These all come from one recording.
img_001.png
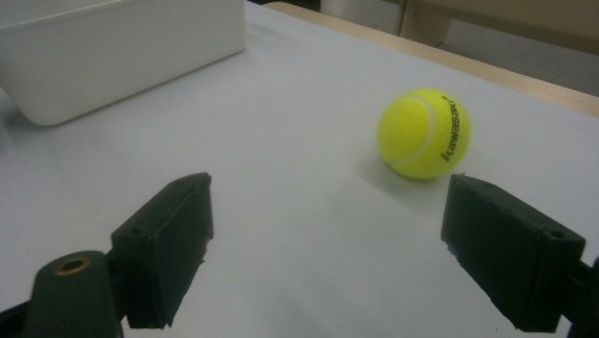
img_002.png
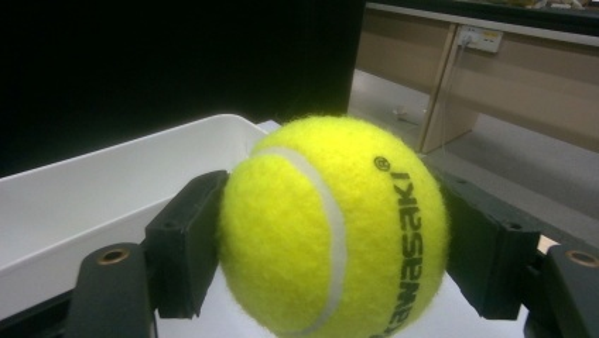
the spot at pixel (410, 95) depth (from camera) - 243 centimeters
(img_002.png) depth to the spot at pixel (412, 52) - 160 centimeters
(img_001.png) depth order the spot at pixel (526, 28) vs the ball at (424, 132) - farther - the spot at pixel (526, 28)
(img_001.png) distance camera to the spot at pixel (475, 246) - 8 centimeters
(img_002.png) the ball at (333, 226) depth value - 6 centimeters
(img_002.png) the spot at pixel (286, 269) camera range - 6 centimeters
